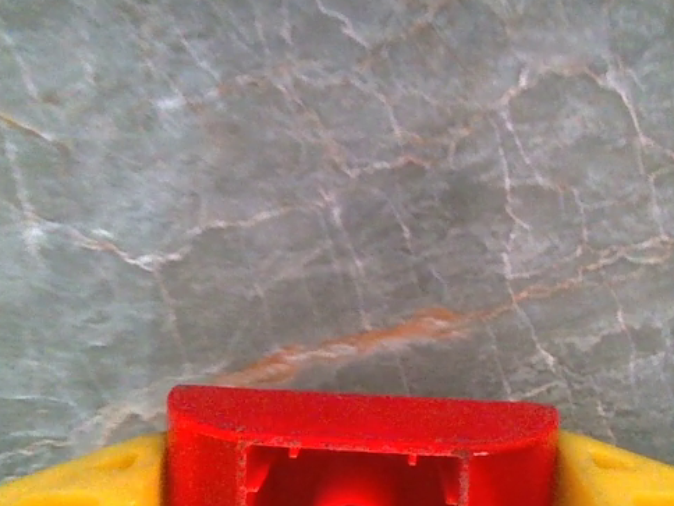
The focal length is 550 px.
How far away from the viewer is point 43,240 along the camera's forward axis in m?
0.115

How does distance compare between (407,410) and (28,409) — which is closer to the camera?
(407,410)

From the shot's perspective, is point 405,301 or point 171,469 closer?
point 171,469

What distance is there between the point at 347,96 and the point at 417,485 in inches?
2.78

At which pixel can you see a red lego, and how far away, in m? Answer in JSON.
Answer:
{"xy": [359, 438], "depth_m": 0.075}

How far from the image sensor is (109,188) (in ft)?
0.371

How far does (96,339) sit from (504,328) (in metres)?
0.083

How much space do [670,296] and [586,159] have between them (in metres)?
0.030

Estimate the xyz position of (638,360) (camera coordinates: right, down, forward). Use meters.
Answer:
(0.057, 0.020, 0.100)

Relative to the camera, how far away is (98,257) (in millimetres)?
114

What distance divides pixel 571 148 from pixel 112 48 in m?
0.093

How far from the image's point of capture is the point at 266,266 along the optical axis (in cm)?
10.9

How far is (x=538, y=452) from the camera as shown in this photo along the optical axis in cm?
7.6

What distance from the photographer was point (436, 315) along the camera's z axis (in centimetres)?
10.5

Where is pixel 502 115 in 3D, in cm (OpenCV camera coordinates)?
(3.1, -2.6, 10.2)

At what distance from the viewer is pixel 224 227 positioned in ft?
0.361

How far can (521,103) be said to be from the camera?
0.333ft
